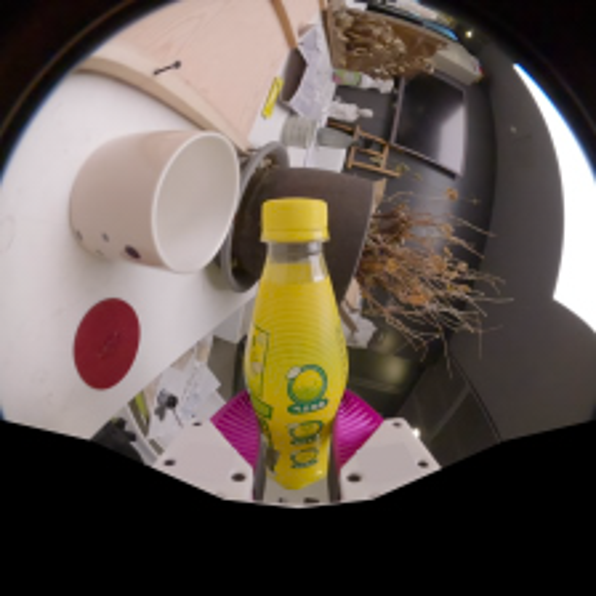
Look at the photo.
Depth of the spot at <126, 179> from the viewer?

The range from the camera to the spot at <126, 179> is 7.4 cm.

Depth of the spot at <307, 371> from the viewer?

The range from the camera to the spot at <307, 371> is 9.6 cm.

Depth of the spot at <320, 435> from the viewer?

The range from the camera to the spot at <320, 435> is 11.0 cm.

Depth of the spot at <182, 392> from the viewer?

The range from the camera to the spot at <182, 392> is 84.7 cm.

